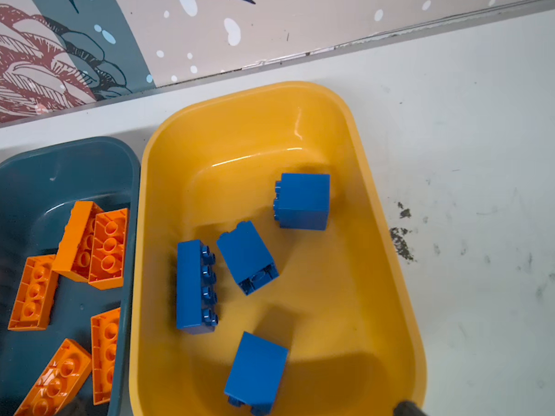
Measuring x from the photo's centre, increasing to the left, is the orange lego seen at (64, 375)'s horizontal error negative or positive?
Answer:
Positive
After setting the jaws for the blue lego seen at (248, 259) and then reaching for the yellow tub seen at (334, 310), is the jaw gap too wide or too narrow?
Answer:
Too narrow
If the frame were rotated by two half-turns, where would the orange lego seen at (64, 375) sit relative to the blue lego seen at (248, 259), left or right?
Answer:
Left
